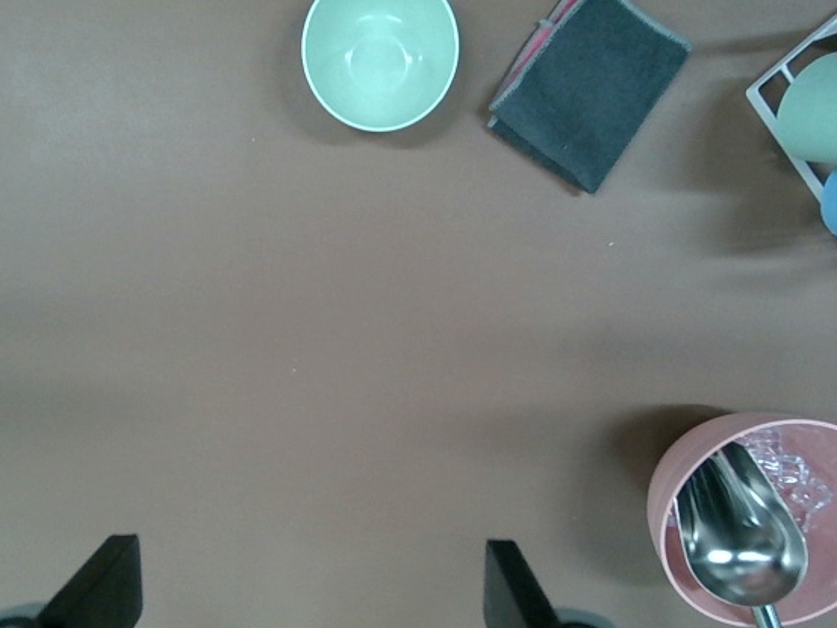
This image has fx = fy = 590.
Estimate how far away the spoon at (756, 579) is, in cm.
49.9
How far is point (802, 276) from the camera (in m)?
0.531
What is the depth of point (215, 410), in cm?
56.6
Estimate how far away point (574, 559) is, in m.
0.600
